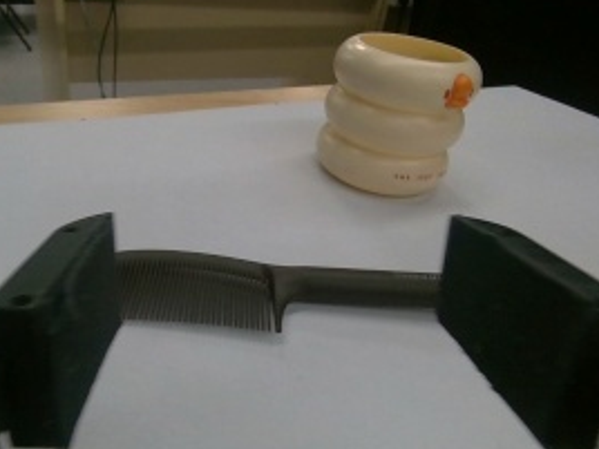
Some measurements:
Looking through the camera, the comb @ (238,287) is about 25.0 centimeters away.
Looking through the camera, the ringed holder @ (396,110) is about 32.8 centimeters away.
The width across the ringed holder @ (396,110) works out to 9.8 centimeters.
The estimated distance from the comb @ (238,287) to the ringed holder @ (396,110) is 17.5 centimeters.
